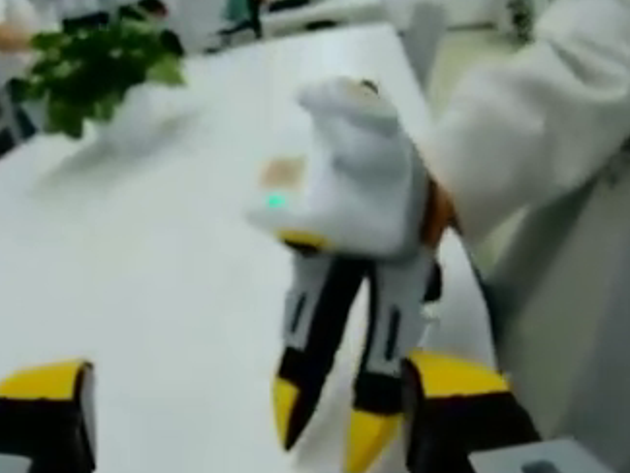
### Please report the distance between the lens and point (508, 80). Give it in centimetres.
23.6 centimetres.

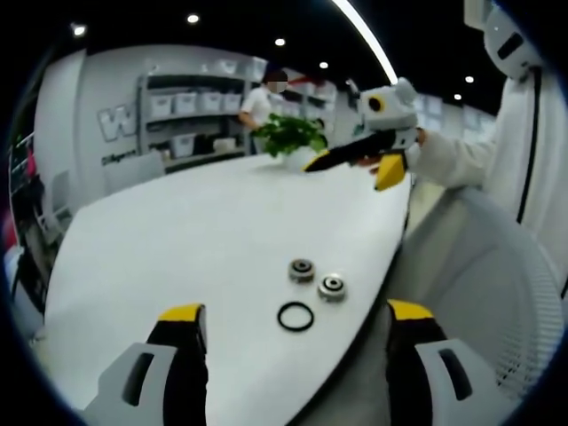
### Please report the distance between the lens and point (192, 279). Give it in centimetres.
26.5 centimetres.

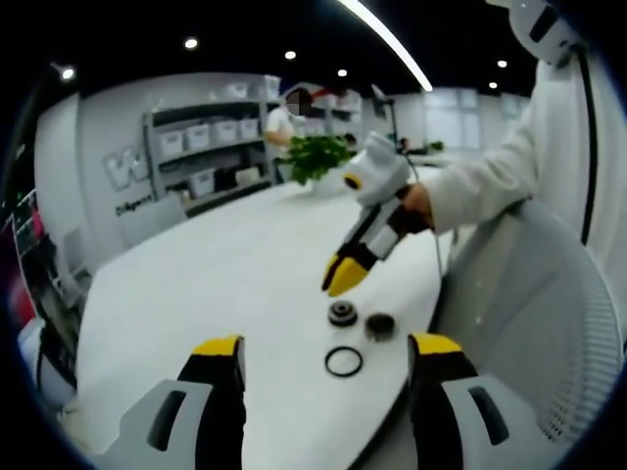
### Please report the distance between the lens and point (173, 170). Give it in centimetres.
201.0 centimetres.

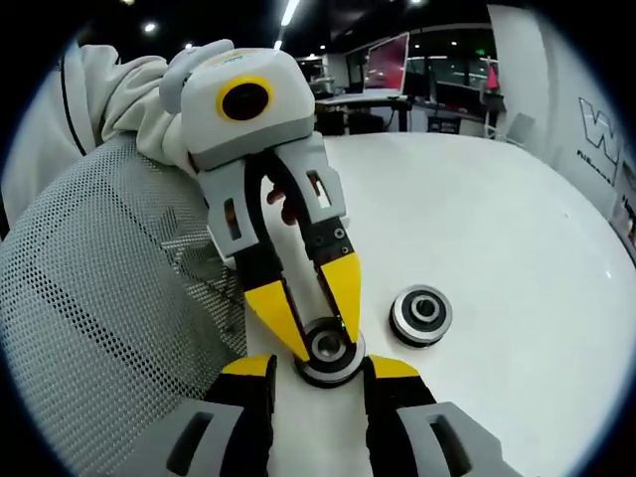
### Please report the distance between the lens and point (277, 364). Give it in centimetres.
12.3 centimetres.

